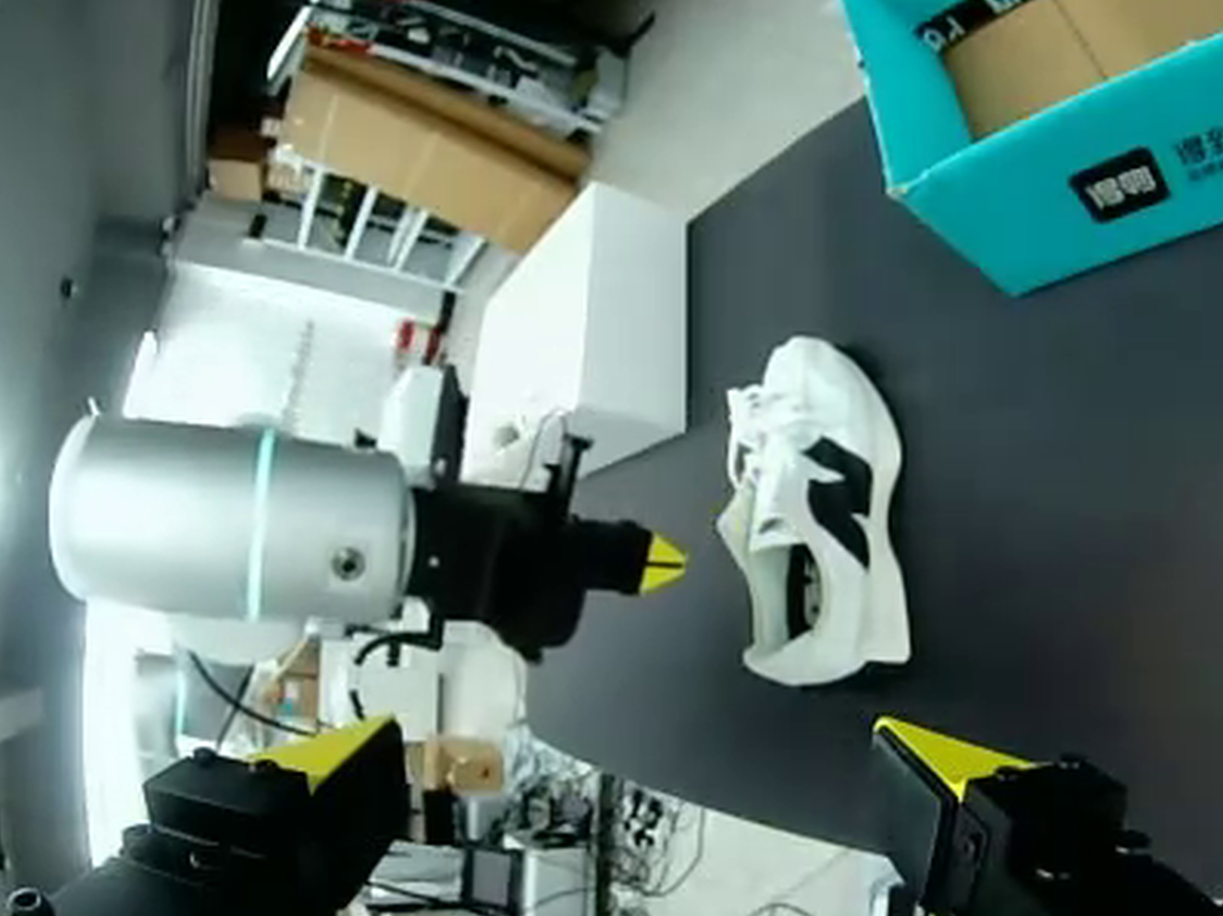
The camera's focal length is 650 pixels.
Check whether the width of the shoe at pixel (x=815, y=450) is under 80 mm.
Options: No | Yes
No
